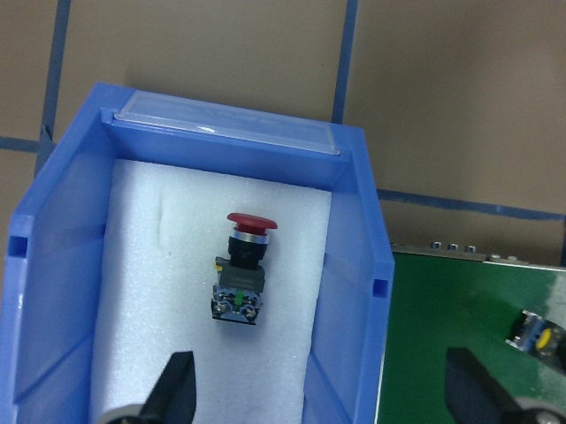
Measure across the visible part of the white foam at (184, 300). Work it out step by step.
Actual span: about 16.7 cm
Endpoints: (102, 290), (313, 317)
Span in the image = sqrt((313 - 102)^2 + (317 - 290)^2) = 213 px
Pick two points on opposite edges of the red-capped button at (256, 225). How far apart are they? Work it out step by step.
Actual span: about 3.0 cm
Endpoints: (231, 220), (272, 228)
Span in the image = sqrt((272 - 231)^2 + (228 - 220)^2) = 42 px
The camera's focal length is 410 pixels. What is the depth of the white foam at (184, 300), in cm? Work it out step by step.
Distance from the camera = focal length * actual span / span in the image = 410 * 16.7 / 213 = 32.1 cm
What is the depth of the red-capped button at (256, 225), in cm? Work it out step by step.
Distance from the camera = focal length * actual span / span in the image = 410 * 3.0 / 42 = 29.3 cm
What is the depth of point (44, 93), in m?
0.333
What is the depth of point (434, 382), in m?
0.309
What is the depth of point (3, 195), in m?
0.332
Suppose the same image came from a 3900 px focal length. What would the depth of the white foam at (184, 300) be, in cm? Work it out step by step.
Distance from the camera = focal length * actual span / span in the image = 3900 * 16.7 / 213 = 305.8 cm
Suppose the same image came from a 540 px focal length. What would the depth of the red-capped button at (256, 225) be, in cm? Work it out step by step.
Distance from the camera = focal length * actual span / span in the image = 540 * 3.0 / 42 = 38.6 cm
